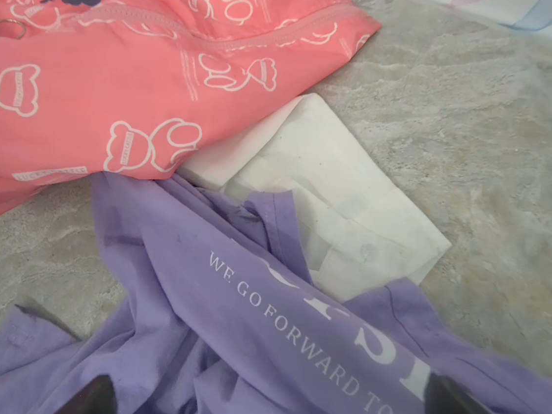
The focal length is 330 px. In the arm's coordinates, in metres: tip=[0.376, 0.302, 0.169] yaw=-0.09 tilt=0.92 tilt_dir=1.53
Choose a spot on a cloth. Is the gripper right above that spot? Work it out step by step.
Cloth: pixel (268, 384)
Where the gripper would land: (280, 383)
Gap right in the image ≈ -0.006 m
Gap up in the image ≈ -0.001 m
Image right, in the arm's axes = (cos(yaw), sin(yaw)) = (cos(-0.09), sin(-0.09)) = (0.996, -0.090)
Image up, in the arm's axes = (-sin(yaw), cos(yaw)) = (0.090, 0.996)
Move = gap right * image right + gap up * image up = -0.006 * (0.996, -0.090) + (-0.001) * (0.090, 0.996) = (-0.006, 0.000) m
Goal = tip + move = (0.376, 0.302) + (-0.006, 0.000) = (0.370, 0.302) m
Distance to move = sqrt((-0.006)^2 + 0.000^2) = 0.006 m
Lined up (within 0.02 m)? 0.006 < 0.02, so yes
